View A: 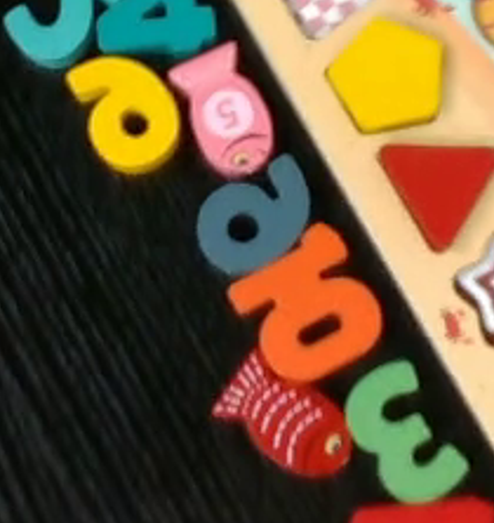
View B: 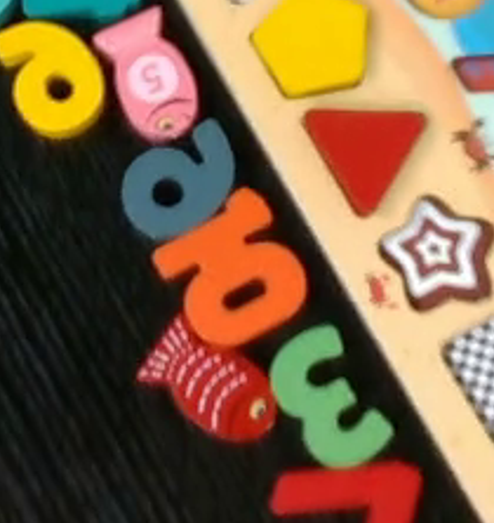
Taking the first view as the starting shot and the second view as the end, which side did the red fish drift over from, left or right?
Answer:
right
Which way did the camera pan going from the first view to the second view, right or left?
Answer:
right
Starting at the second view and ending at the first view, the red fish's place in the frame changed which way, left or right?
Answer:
right
